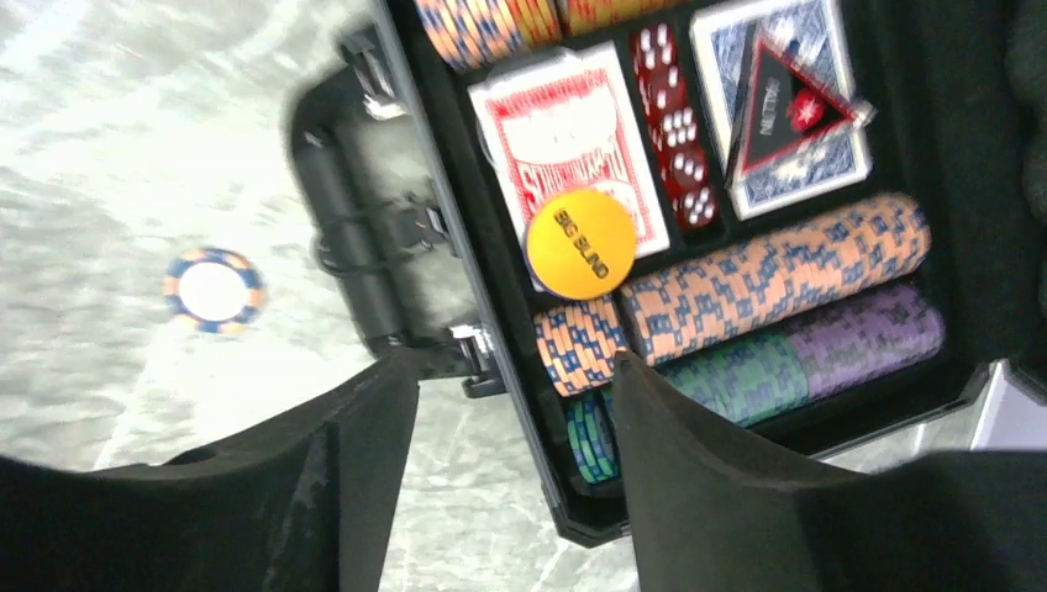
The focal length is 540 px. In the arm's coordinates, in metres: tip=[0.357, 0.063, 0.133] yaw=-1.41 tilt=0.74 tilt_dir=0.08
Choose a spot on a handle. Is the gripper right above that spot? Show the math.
Handle: pixel (359, 236)
Going straight down, the gripper lands at: (507, 313)
Offset right in the image ≈ -0.065 m
Offset up in the image ≈ 0.032 m
Image right, in the arm's axes = (cos(yaw), sin(yaw)) = (cos(-1.41), sin(-1.41)) = (0.160, -0.987)
Image up, in the arm's axes = (-sin(yaw), cos(yaw)) = (0.987, 0.160)
Move = offset right × image right + offset up × image up = -0.065 × (0.160, -0.987) + 0.032 × (0.987, 0.160) = (0.021, 0.069) m
New position = tip + move = (0.357, 0.063) + (0.021, 0.069) = (0.378, 0.132) m
Distance to move = √(0.021² + 0.069²) = 0.072 m
Lined up (within 0.02 m)? 0.072 ≥ 0.02, so no
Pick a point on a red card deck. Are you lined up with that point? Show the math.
Red card deck: pixel (561, 137)
Going straight down, the gripper lands at: (507, 313)
Offset right in the image ≈ 0.023 m
Offset up in the image ≈ 0.074 m
Image right, in the arm's axes = (cos(yaw), sin(yaw)) = (cos(-1.41), sin(-1.41)) = (0.160, -0.987)
Image up, in the arm's axes = (-sin(yaw), cos(yaw)) = (0.987, 0.160)
Move = offset right × image right + offset up × image up = 0.023 × (0.160, -0.987) + 0.074 × (0.987, 0.160) = (0.077, -0.011) m
New position = tip + move = (0.357, 0.063) + (0.077, -0.011) = (0.434, 0.052) m
Distance to move = √(0.077² + (-0.011)²) = 0.078 m
Lined up (within 0.02 m)? 0.078 ≥ 0.02, so no
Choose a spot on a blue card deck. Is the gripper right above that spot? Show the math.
Blue card deck: pixel (820, 164)
Going straight down, the gripper lands at: (507, 313)
Offset right in the image ≈ 0.145 m
Offset up in the image ≈ 0.066 m
Image right, in the arm's axes = (cos(yaw), sin(yaw)) = (cos(-1.41), sin(-1.41)) = (0.160, -0.987)
Image up, in the arm's axes = (-sin(yaw), cos(yaw)) = (0.987, 0.160)
Move = offset right × image right + offset up × image up = 0.145 × (0.160, -0.987) + 0.066 × (0.987, 0.160) = (0.088, -0.133) m
New position = tip + move = (0.357, 0.063) + (0.088, -0.133) = (0.445, -0.070) m
Distance to move = √(0.088² + (-0.133)²) = 0.159 m
Lined up (within 0.02 m)? 0.159 ≥ 0.02, so no
